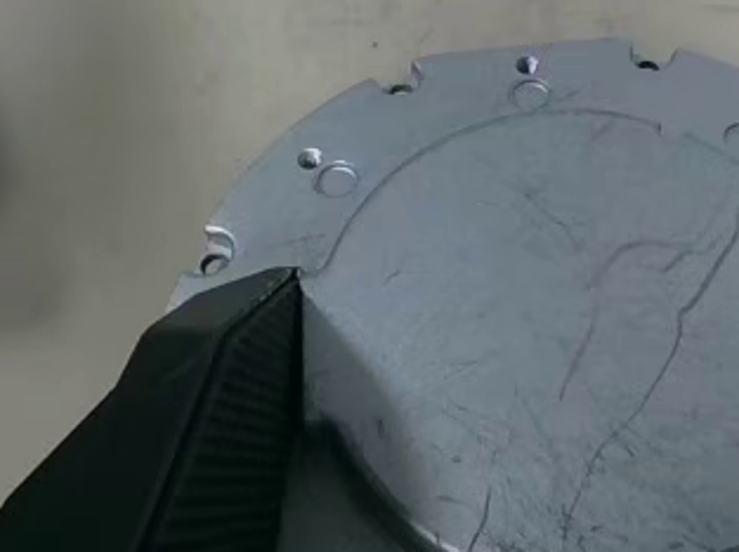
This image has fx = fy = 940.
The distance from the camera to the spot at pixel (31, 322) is 155 mm.
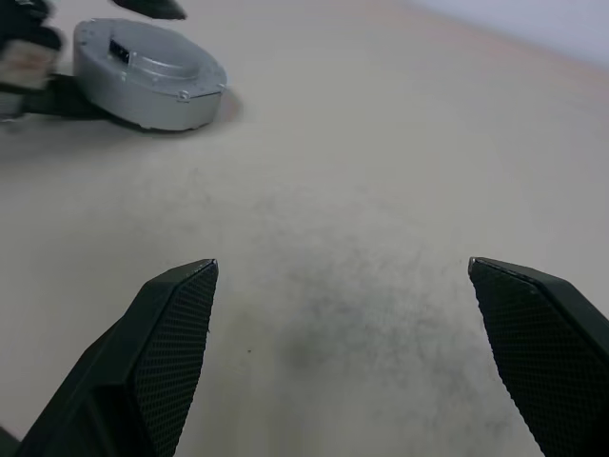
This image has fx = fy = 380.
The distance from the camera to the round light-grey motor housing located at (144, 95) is 214 mm.
